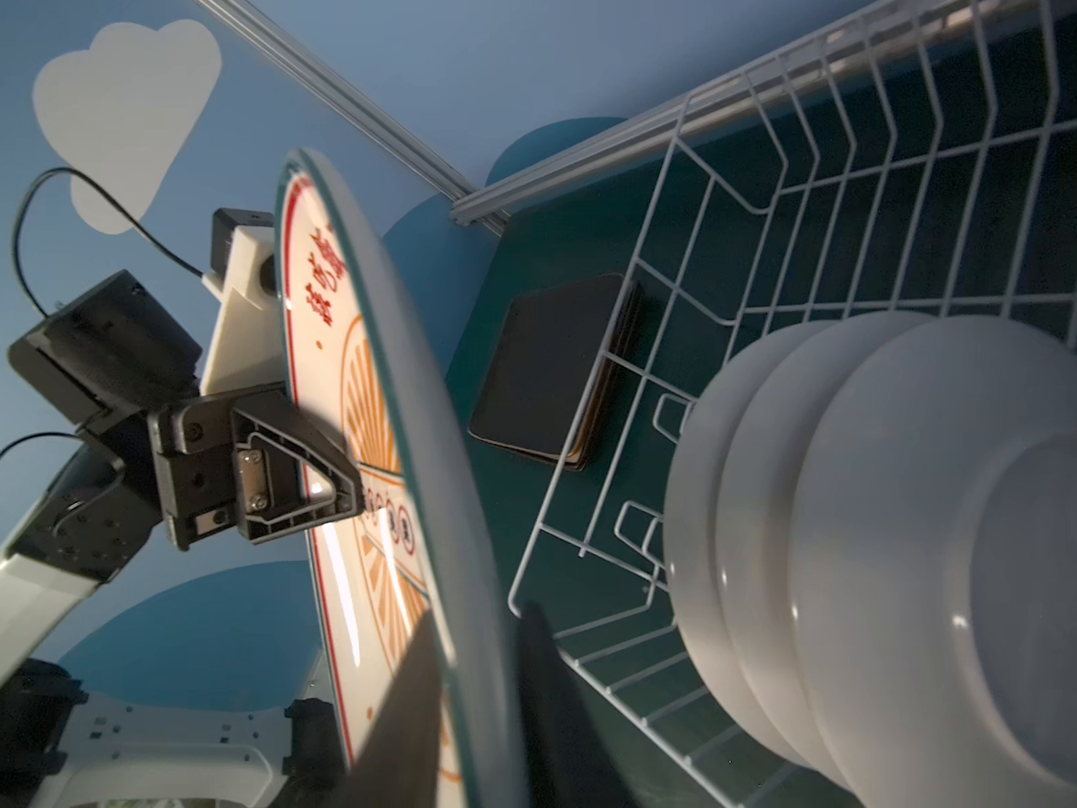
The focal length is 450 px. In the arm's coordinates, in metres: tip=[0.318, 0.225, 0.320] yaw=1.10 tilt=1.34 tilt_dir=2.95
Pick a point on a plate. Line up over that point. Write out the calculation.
Plate: at (954, 514)
Where the gripper would land: (783, 704)
Offset right in the image ≈ 0.078 m
Offset up in the image ≈ 0.041 m
Image right, in the arm's axes = (cos(yaw), sin(yaw)) = (cos(1.10), sin(1.10)) = (0.454, 0.891)
Image up, in the arm's axes = (-sin(yaw), cos(yaw)) = (-0.891, 0.454)
Move = offset right × image right + offset up × image up = 0.078 × (0.454, 0.891) + 0.041 × (-0.891, 0.454) = (-0.001, 0.088) m
Goal = tip + move = (0.318, 0.225) + (-0.001, 0.088) = (0.317, 0.313) m
Length of the move = √((-0.001)² + 0.088²) = 0.088 m
Lined up already (within 0.02 m)? 0.088 ≥ 0.02, so no
